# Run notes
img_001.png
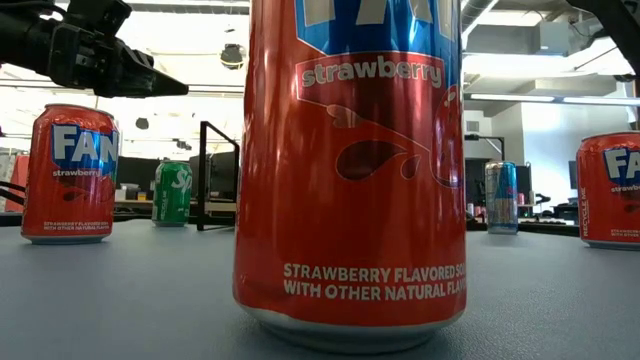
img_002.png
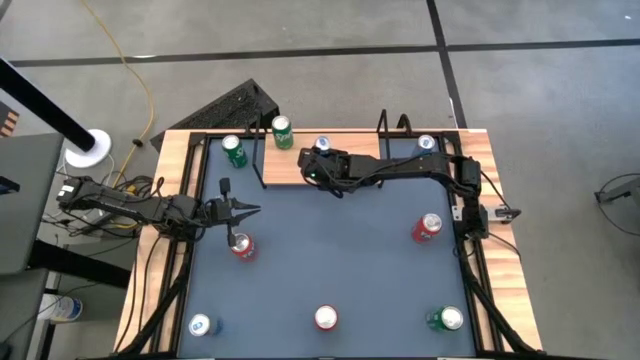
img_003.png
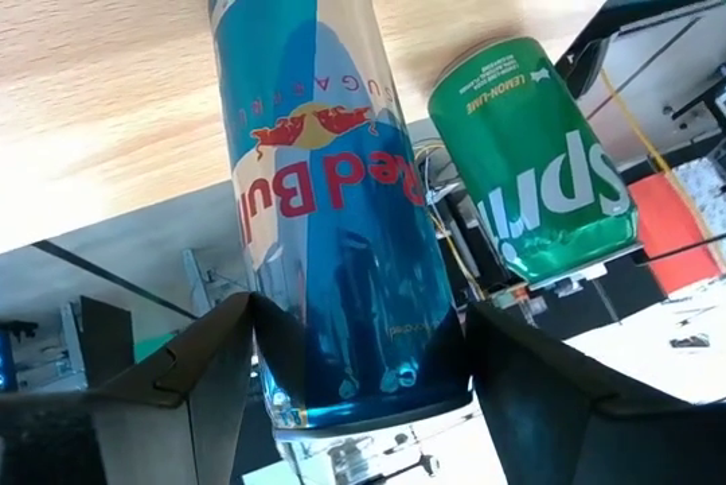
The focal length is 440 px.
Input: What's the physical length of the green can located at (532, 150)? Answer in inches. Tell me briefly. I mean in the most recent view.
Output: 4.5 in.
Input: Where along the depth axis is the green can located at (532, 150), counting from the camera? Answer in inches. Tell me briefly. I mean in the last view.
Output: The green can located at (532, 150) sits about 7.9 in away.
